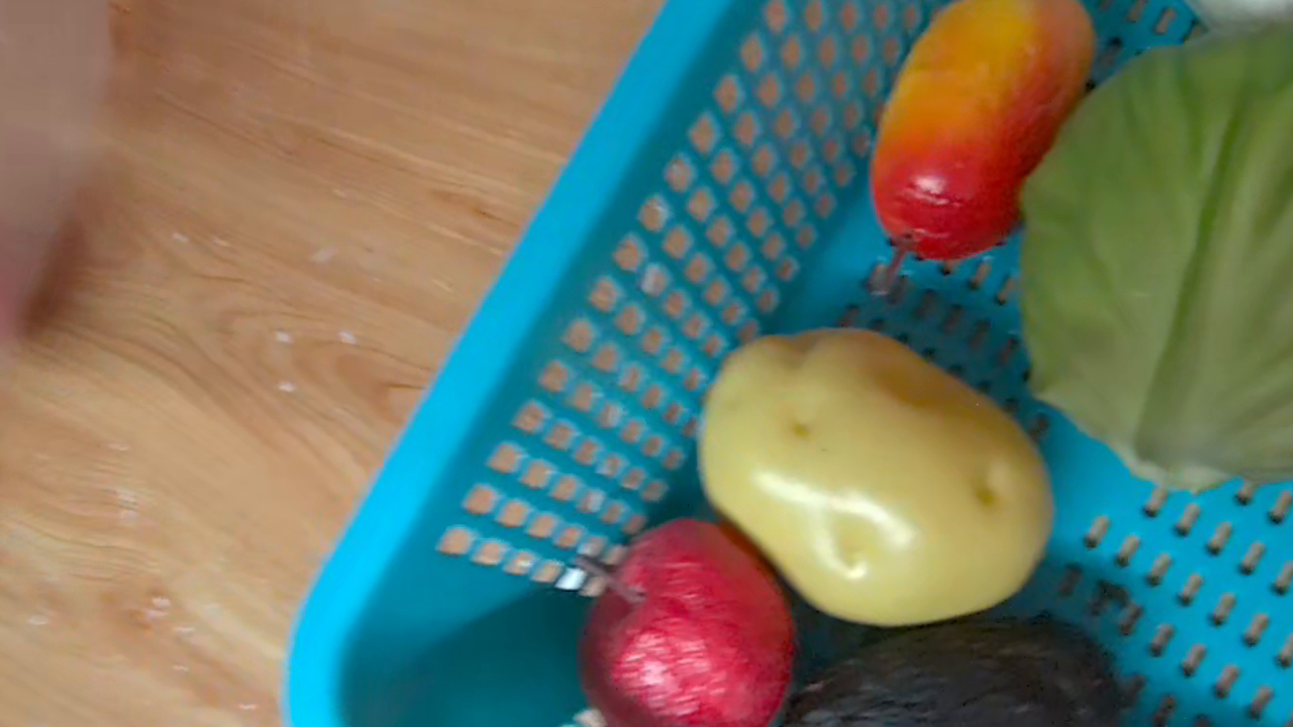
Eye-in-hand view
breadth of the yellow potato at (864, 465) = 6.5 cm
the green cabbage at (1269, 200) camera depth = 17.9 cm
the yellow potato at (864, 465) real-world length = 9.2 cm
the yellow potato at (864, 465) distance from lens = 22.4 cm
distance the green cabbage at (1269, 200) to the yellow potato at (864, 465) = 9.8 cm
